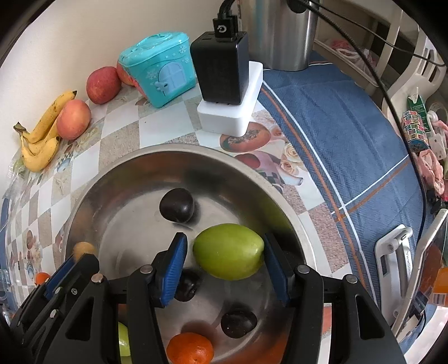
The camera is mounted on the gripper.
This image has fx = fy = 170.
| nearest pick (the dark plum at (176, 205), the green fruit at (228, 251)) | the green fruit |
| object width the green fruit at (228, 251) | 4.4 centimeters |
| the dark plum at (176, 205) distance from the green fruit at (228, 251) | 5.7 centimeters |
